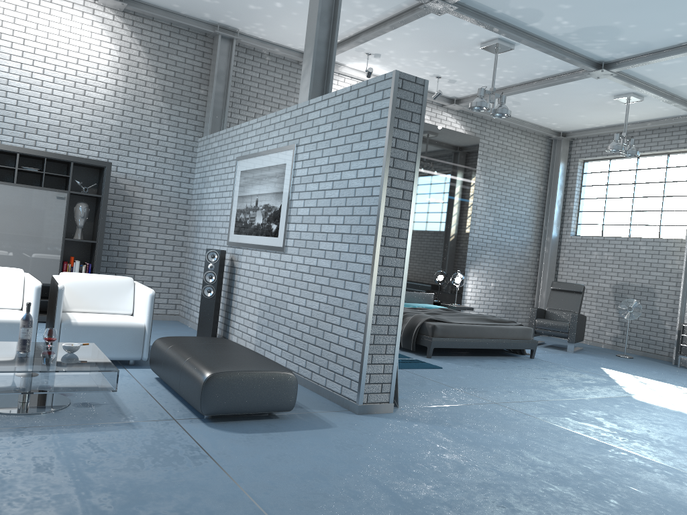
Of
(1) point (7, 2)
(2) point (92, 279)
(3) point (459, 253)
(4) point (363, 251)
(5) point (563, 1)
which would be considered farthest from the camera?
(3) point (459, 253)

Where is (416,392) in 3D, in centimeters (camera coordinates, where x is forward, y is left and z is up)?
(524, -65, -119)

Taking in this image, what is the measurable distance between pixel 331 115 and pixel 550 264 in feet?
25.7

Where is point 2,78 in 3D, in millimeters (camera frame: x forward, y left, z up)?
(6872, 3940, 2073)

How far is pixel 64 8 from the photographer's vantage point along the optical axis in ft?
23.5

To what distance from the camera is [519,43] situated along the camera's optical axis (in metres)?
7.40

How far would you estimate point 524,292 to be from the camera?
11.7 metres

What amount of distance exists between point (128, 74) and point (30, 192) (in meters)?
2.03

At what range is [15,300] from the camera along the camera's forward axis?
16.6 ft

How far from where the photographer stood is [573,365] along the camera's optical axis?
8001 mm

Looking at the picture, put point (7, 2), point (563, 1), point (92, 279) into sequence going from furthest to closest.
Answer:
1. point (7, 2)
2. point (563, 1)
3. point (92, 279)

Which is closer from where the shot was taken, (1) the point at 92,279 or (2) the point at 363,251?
(2) the point at 363,251

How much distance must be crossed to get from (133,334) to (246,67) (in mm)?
4805

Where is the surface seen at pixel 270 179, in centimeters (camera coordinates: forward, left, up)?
(593, 72, 78)

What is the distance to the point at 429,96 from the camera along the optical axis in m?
9.89

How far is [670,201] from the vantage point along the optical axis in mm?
10126

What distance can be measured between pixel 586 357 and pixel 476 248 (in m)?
2.84

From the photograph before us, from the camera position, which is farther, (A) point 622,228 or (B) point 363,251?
(A) point 622,228

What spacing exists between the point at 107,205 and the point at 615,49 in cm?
641

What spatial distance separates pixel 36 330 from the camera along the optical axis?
15.3 feet

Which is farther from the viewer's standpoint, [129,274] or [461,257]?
[461,257]

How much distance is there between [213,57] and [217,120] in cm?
84

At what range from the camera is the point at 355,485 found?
295 cm
